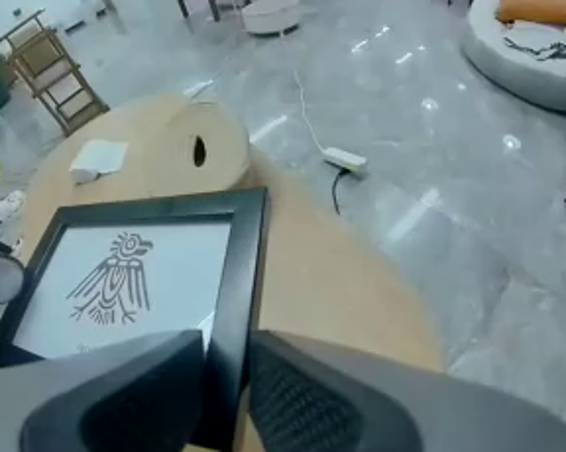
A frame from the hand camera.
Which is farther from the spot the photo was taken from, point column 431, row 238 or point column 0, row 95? Point column 0, row 95.
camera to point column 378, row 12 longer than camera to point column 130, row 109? Yes.
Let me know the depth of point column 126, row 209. 13.8 centimetres.
